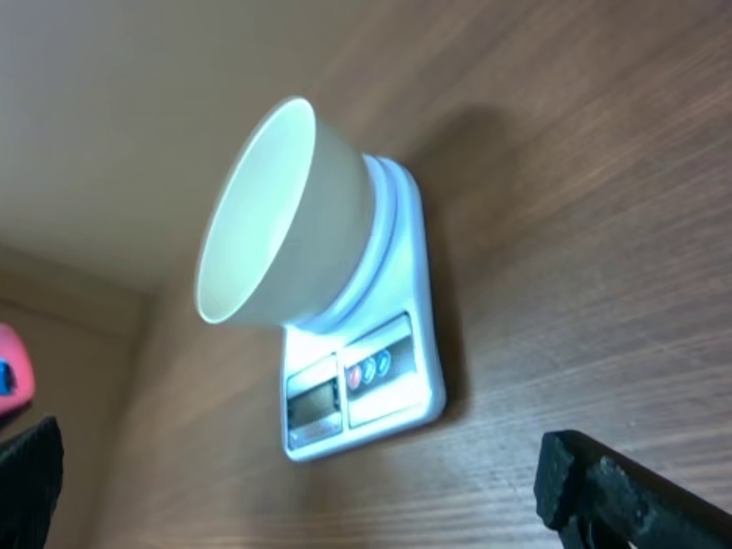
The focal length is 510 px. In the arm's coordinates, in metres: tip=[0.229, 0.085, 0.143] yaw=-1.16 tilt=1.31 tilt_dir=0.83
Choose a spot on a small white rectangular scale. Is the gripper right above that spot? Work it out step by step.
Small white rectangular scale: at (363, 385)
Where the gripper would land: (713, 540)
Gap right in the image ≈ -0.147 m
Gap up in the image ≈ 0.105 m
Image right, in the arm's axes = (cos(yaw), sin(yaw)) = (cos(-1.16), sin(-1.16)) = (0.399, -0.917)
Image up, in the arm's axes = (-sin(yaw), cos(yaw)) = (0.917, 0.399)
Move = gap right × image right + gap up × image up = -0.147 × (0.399, -0.917) + 0.105 × (0.917, 0.399) = (0.038, 0.177) m
Target = tip + move = (0.229, 0.085) + (0.038, 0.177) = (0.267, 0.262) m
Length of the move = √(0.038² + 0.177²) = 0.181 m
Lined up (within 0.02 m)? 0.181 ≥ 0.02, so no
